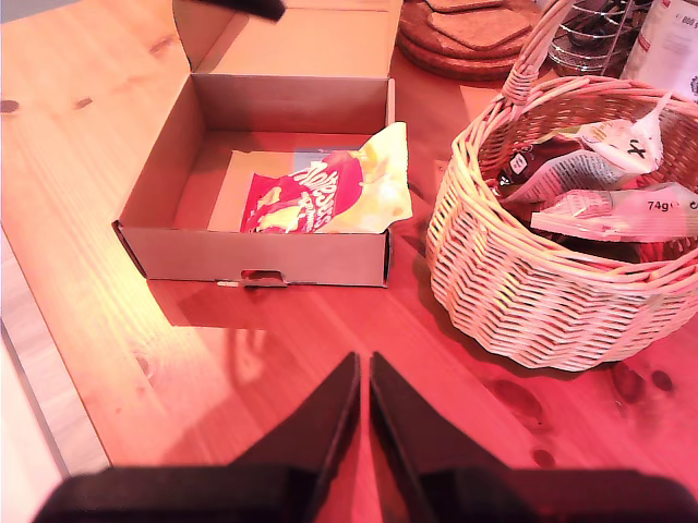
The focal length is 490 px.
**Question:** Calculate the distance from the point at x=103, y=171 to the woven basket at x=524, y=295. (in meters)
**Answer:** 0.418 m

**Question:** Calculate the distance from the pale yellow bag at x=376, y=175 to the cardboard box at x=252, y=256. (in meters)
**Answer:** 0.116 m

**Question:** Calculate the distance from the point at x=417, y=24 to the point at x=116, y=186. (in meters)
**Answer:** 0.395 m

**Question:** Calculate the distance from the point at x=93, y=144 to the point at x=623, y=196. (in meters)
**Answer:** 0.492 m

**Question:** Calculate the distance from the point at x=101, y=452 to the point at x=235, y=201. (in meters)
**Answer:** 0.233 m

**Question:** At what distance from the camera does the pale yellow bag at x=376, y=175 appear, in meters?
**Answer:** 0.391 m

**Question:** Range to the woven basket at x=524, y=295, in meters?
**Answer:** 0.277 m

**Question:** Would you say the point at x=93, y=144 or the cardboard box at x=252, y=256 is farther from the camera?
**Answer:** the point at x=93, y=144

